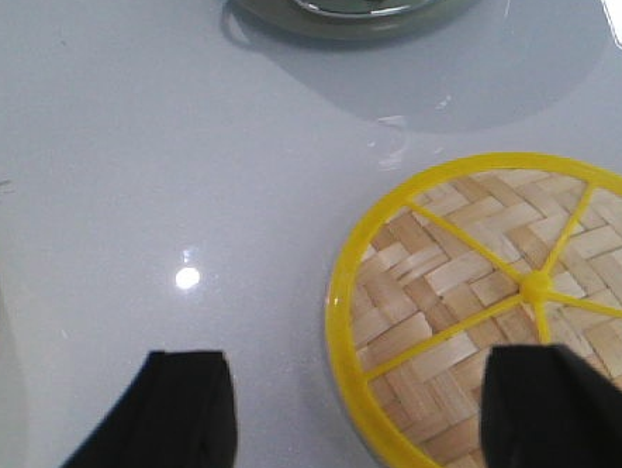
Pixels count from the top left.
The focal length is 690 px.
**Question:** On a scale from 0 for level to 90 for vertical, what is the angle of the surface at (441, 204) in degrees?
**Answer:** 15

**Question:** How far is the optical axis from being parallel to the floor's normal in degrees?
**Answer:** 32

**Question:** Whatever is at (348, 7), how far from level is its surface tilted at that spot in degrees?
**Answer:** 90

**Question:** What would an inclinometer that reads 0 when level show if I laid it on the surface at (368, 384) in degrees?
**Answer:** 14

